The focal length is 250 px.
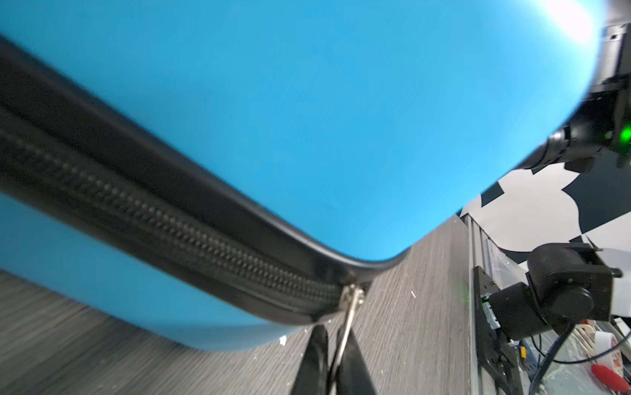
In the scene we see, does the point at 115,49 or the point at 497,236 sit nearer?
the point at 115,49

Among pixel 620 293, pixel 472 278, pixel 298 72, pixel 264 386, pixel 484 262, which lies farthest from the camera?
pixel 484 262

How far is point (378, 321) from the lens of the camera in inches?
9.67

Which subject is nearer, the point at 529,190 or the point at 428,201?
the point at 428,201

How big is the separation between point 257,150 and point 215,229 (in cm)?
2.7

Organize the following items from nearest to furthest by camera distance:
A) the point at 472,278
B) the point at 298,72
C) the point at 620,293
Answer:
the point at 298,72
the point at 620,293
the point at 472,278

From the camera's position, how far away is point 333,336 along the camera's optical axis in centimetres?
20.4

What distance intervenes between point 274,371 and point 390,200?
15.4 centimetres

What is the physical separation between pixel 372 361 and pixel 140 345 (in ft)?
0.56

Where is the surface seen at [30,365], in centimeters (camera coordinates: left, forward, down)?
(11.9, 11.2, 6.6)

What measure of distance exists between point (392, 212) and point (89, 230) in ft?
0.25

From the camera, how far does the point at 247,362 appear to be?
0.16 metres

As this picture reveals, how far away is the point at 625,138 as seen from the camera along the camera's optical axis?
21.8 cm

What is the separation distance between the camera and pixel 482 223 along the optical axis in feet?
2.06

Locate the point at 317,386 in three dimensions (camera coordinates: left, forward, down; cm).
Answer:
(-0.1, 6.4, 4.5)

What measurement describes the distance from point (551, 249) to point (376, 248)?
38.2cm

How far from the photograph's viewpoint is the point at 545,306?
0.990ft

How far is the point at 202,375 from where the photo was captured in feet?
0.47

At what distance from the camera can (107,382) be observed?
121mm

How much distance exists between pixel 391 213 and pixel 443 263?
0.41 metres

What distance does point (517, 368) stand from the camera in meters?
0.33

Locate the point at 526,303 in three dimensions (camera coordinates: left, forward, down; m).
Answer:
(-0.292, 0.329, 0.137)

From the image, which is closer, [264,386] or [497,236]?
[264,386]
